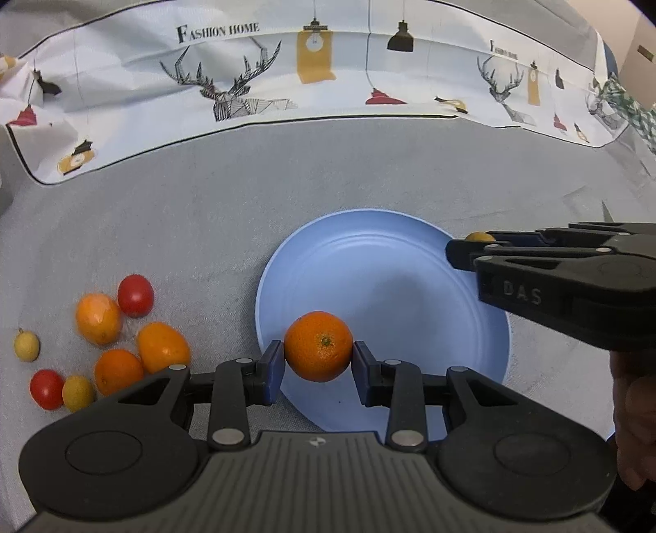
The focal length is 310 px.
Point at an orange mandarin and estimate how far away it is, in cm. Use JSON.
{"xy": [319, 347], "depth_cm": 14.5}
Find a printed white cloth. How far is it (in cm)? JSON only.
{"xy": [246, 82], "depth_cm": 41.1}
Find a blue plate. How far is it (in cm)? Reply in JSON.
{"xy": [394, 263], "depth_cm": 26.5}
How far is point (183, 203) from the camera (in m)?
0.281
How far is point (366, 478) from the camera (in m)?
0.049
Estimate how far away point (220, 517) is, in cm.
3.8
